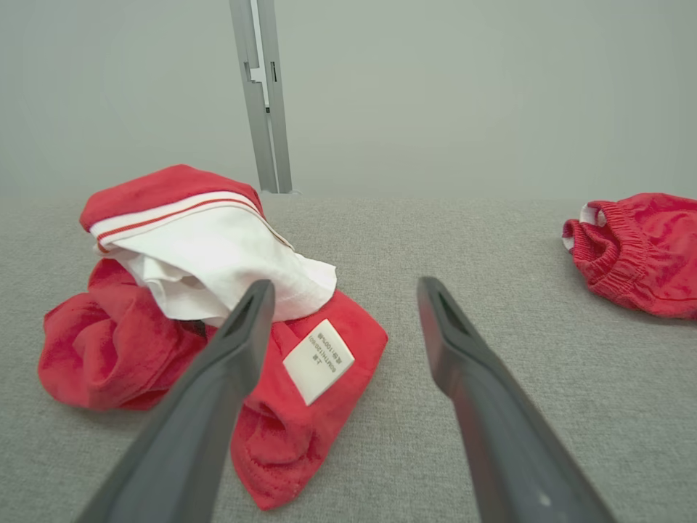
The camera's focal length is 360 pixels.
the spot at pixel (116, 177) depth (from camera) = 32.7 in
greater camera distance (the spot at pixel (406, 304), the garment seen at (123, 341)) = the spot at pixel (406, 304)
the spot at pixel (9, 409) distance from viewpoint = 8.0 in
farther from viewpoint the spot at pixel (563, 200) vs the spot at pixel (396, 219) = the spot at pixel (563, 200)
farther item, the spot at pixel (81, 139) vs the spot at pixel (380, 214) = the spot at pixel (81, 139)
the spot at pixel (9, 409) distance from the garment seen at (123, 341) = 4.6 in
